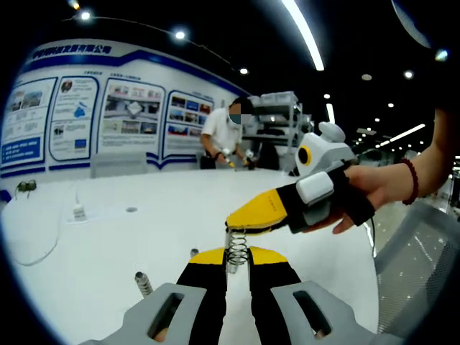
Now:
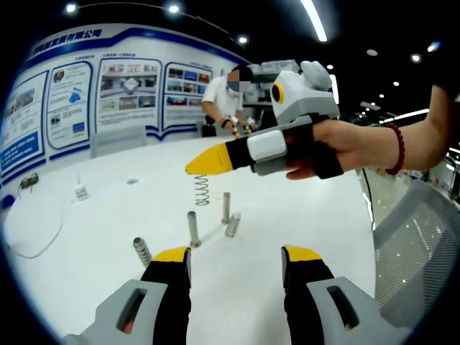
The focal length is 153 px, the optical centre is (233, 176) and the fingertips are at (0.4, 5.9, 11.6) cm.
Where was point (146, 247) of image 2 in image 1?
[148, 282]
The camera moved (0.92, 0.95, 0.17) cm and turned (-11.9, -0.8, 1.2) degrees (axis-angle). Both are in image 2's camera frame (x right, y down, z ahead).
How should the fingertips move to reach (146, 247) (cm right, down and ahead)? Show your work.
Match in image 1: (148, 282)
Lens distortion: too large to triangulate
Estimated depth ≈ 13.5 cm
Right of the camera ≈ -9.7 cm
Down from the camera ≈ 7.9 cm
Offset = (right, down, depth) − fingertips = (-9.7, 7.9, 13.5) − (0.4, 5.9, 11.6) = (-10.1, 2.0, 1.9) cm
If I closed now, would that point be between the fingertips? no
